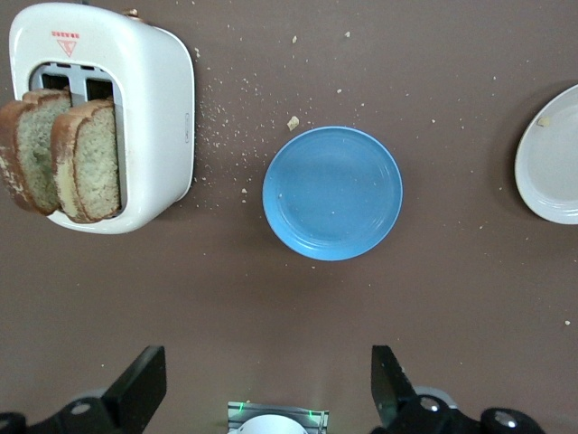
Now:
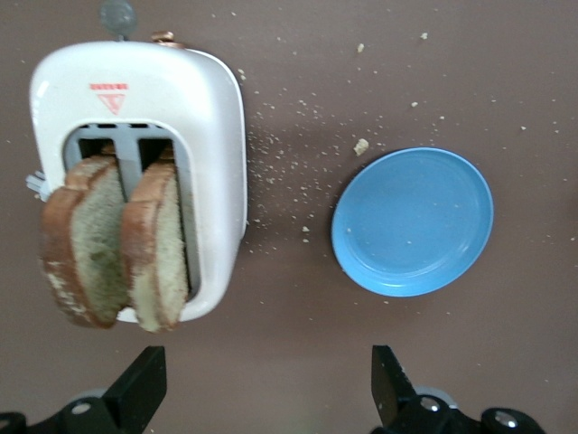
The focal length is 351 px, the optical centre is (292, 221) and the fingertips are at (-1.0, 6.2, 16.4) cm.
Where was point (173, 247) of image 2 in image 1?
[103, 164]
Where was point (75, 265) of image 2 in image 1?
[18, 152]
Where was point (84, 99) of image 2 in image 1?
[47, 42]
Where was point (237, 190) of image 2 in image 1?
[179, 141]
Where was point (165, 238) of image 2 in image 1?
[94, 151]
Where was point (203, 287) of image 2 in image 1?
[129, 204]
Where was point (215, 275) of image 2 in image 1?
[139, 194]
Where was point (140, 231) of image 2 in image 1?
[66, 132]
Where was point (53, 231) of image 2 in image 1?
[4, 124]
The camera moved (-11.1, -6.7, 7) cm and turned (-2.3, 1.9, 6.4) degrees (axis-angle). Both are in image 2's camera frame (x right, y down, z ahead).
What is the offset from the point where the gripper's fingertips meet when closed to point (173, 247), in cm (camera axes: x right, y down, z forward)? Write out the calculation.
Match in image 1: (103, 164)
Lens distortion: small
Without the rotation = (103, 164) rotated by (2.3, -1.9, -6.4) degrees = (80, 171)
Parallax in x = 80 - 173 = -93 px
Pixels from centre = 80 - 292 = -212 px
Depth = (focal length * move right - pixels from centre * move ahead) / parallax = (351 * (-11.1) - (-212) * 7) / (-93) = (-3896.1 - (-1484)) / (-93) = -2412.1 / (-93) = 25.9 cm
Right of the camera = (x - centre x) * depth / focal length = (173 - 292) * 25.9 / 351 = -8.8 cm
Down from the camera = (y - centre y) * depth / focal length = (247 - 221) * 25.9 / 351 = 1.9 cm
From the fingertips = (right, down, depth) - fingertips = (-8.8, 1.9, 25.9) - (-1.0, 6.2, 16.4) = (-7.8, -4.3, 9.5) cm
If I closed now, would that point be between the fingertips? no
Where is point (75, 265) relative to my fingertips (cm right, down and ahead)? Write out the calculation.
Match in image 1: (18, 152)
Lens distortion: small
Without the rotation = (18, 152) rotated by (2.3, -1.9, -6.4) degrees = (-10, 168)
Parallax in y = 168 - 265 = -97 px
Pixels from centre = 168 - 221 = -53 px
Depth = (focal length * move down - pixels from centre * move ahead) / parallax = (351 * (-6.7) - (-53) * 7) / (-97) = (-2351.7 - (-371)) / (-97) = -1980.7 / (-97) = 20.4 cm
Right of the camera = (x - centre x) * depth / focal length = (75 - 292) * 20.4 / 351 = -12.6 cm
Down from the camera = (y - centre y) * depth / focal length = (265 - 221) * 20.4 / 351 = 2.6 cm
From the fingertips = (right, down, depth) - fingertips = (-12.6, 2.6, 20.4) - (-1.0, 6.2, 16.4) = (-11.6, -3.6, 4.0) cm
If I closed now, would that point be between the fingertips? no
